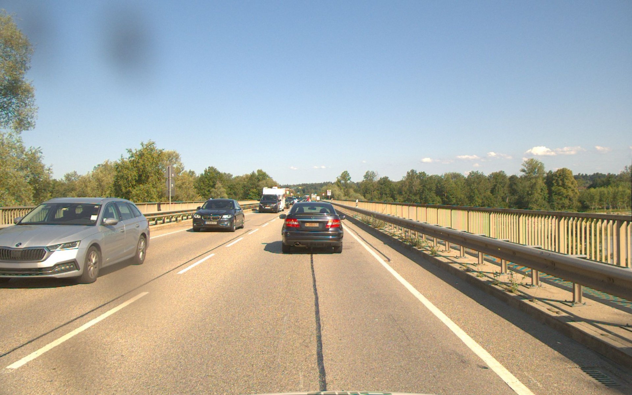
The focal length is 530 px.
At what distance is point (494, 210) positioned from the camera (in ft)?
43.1

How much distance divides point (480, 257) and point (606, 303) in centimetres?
405

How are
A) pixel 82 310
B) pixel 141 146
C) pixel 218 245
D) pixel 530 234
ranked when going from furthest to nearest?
pixel 141 146 → pixel 218 245 → pixel 530 234 → pixel 82 310

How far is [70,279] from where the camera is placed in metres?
9.06

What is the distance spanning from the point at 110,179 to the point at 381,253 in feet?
126

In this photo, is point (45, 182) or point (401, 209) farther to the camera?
point (45, 182)

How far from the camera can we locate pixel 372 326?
6498 millimetres

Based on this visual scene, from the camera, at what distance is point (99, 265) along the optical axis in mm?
9641

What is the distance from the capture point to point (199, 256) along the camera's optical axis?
14.6 m

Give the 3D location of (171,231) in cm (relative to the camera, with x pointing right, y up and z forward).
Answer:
(-737, -173, 2611)

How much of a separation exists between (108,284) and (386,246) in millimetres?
9841

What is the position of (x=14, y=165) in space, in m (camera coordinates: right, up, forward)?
(-18.58, 1.67, 32.19)

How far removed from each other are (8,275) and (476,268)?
8519mm

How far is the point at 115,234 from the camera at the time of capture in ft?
34.1

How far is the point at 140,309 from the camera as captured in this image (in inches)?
297

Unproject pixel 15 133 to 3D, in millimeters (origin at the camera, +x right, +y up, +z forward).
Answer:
(-19480, 3729, 33917)

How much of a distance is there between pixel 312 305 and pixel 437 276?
3.86 m

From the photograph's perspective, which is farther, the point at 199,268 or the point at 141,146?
the point at 141,146

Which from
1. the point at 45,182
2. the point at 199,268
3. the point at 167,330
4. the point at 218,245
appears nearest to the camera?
the point at 167,330

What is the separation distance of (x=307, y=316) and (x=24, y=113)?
107 ft

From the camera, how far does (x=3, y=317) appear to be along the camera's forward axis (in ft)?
23.4

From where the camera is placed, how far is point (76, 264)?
29.6 ft

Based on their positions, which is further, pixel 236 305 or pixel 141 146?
pixel 141 146
